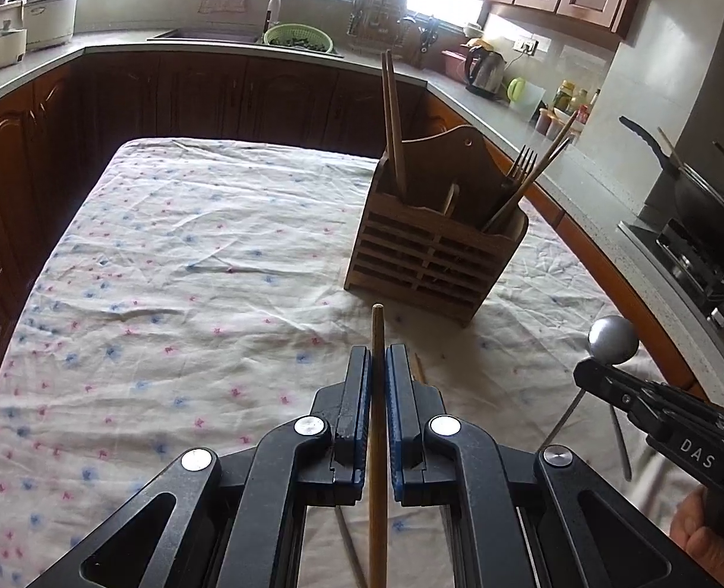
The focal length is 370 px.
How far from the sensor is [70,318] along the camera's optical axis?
10.08 inches

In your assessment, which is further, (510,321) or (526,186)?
(510,321)

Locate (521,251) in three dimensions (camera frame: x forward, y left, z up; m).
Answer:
(0.540, -0.253, 0.065)

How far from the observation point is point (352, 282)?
14.95 inches

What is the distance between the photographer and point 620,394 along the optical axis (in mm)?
163

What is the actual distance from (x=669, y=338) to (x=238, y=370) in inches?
24.55

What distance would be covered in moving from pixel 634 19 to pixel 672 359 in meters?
1.003

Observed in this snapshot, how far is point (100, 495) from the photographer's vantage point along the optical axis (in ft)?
0.566

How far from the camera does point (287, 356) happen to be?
30.5cm

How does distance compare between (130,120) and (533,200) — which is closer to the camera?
(533,200)

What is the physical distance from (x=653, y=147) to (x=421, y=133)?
2.990 ft

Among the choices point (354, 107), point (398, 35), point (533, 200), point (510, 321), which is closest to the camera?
point (510, 321)

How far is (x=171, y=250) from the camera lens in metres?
0.353

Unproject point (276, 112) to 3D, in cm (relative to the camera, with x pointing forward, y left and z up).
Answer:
(128.3, 34.1, 70.3)

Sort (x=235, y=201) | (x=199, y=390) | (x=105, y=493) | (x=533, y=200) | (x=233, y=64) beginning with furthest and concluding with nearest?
1. (x=233, y=64)
2. (x=533, y=200)
3. (x=235, y=201)
4. (x=199, y=390)
5. (x=105, y=493)

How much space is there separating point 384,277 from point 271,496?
31.9 centimetres

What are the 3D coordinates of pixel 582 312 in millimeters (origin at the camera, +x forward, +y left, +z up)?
(463, -319, -34)

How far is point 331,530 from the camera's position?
21.0 cm

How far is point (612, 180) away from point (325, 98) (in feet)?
3.502

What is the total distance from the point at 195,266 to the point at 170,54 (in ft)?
3.909

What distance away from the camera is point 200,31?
1.323 metres

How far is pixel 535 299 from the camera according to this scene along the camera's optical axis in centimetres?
45.6

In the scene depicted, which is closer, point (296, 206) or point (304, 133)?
point (296, 206)
